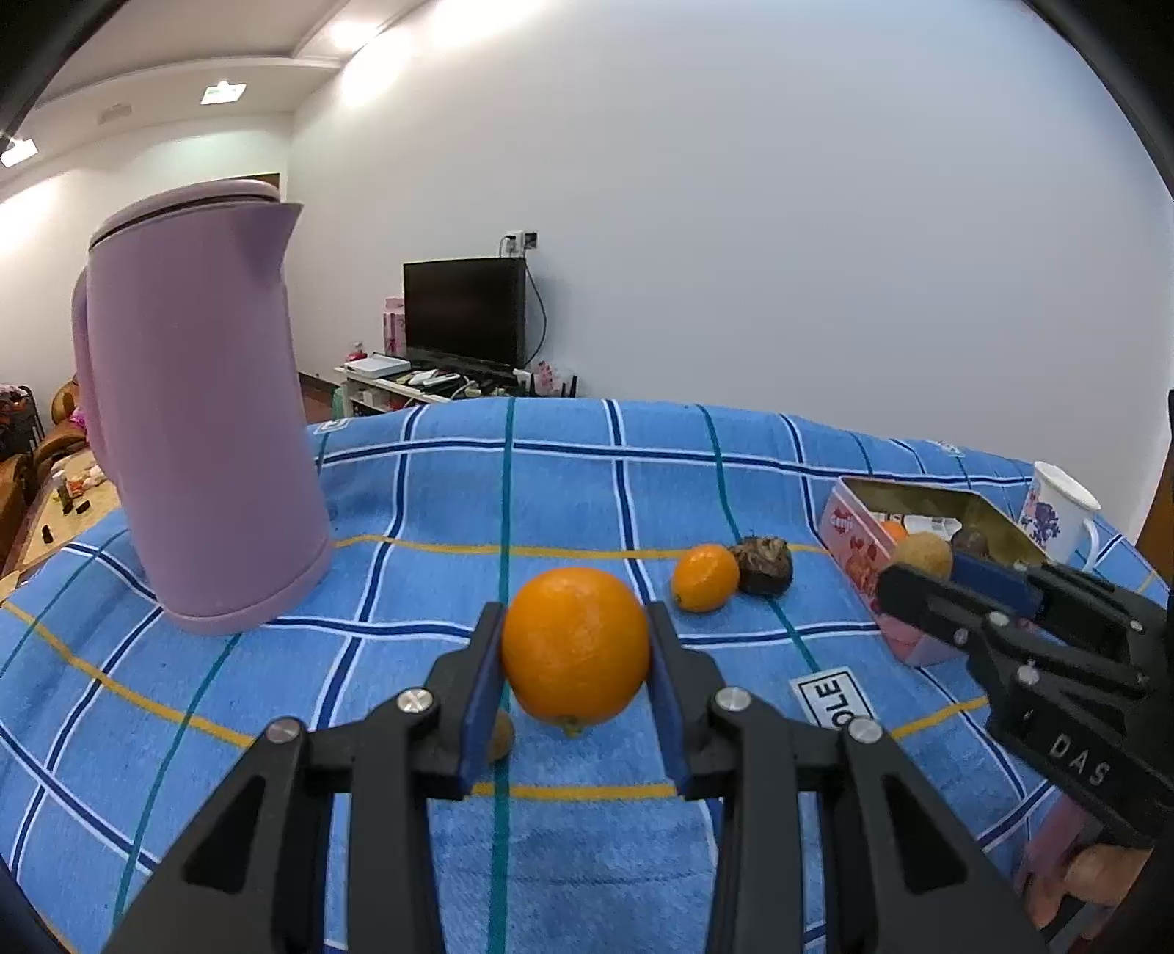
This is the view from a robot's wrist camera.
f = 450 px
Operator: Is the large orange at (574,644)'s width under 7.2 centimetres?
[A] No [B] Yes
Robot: [B]
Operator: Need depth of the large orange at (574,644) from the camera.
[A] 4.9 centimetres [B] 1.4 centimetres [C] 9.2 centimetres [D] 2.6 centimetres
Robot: [C]
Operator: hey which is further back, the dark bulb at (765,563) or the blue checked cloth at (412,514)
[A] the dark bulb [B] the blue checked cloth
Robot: [B]
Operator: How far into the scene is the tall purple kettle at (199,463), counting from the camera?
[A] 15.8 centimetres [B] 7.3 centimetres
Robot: [A]
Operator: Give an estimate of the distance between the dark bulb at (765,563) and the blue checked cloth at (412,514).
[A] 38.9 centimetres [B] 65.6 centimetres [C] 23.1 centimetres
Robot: [C]
